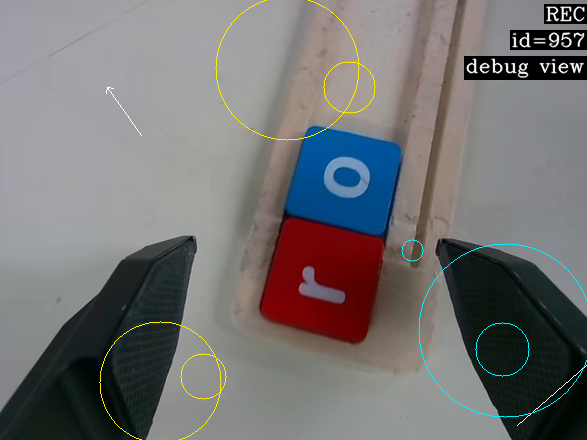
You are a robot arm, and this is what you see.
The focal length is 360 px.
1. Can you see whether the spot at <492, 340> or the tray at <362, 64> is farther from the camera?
Farther: the tray at <362, 64>
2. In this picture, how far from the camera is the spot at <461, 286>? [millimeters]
Estimated at 91 millimeters.
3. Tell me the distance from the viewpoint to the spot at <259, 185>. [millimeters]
Close to 138 millimeters.
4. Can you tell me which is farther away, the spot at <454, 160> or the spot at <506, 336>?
The farther one is the spot at <454, 160>.
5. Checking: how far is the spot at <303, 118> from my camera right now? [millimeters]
I'd estimate 137 millimeters.
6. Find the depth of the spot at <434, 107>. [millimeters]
The depth is 131 millimeters.
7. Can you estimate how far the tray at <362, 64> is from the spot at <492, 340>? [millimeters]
Around 112 millimeters.
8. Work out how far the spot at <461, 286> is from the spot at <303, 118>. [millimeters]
~82 millimeters
